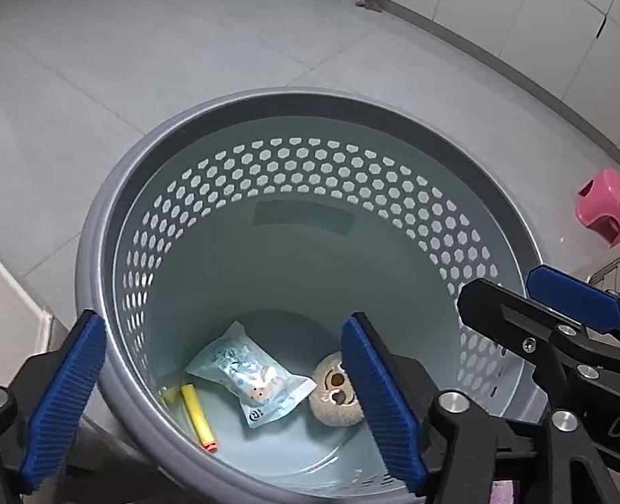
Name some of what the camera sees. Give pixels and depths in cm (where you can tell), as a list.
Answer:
- pink stool (610, 205)
- pale blue snack wrapper (251, 377): 37.1 cm
- grey perforated basket (116, 232): 18.8 cm
- yellow foam dart (199, 418): 36.9 cm
- round sloth-face toy (334, 391): 37.8 cm

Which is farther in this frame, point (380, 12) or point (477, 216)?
point (380, 12)

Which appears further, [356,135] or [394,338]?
[394,338]

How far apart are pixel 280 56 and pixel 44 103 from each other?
96.7cm

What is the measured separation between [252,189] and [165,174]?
9.2 centimetres

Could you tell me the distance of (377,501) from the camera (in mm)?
138

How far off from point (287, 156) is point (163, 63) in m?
1.397

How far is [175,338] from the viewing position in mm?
346

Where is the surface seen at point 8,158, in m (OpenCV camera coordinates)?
(-0.927, -0.279, 1.016)

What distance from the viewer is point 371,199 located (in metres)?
0.334

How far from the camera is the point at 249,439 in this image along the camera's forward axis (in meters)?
0.378

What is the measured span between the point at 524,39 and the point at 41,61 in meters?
2.314

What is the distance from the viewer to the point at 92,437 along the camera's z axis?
0.588 ft

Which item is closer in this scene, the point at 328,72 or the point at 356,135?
the point at 356,135

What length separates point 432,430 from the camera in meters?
0.078

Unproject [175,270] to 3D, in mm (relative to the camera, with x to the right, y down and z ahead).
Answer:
(-99, 15, 296)

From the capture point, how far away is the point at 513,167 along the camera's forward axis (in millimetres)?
1533

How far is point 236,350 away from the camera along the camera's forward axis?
1.278 feet
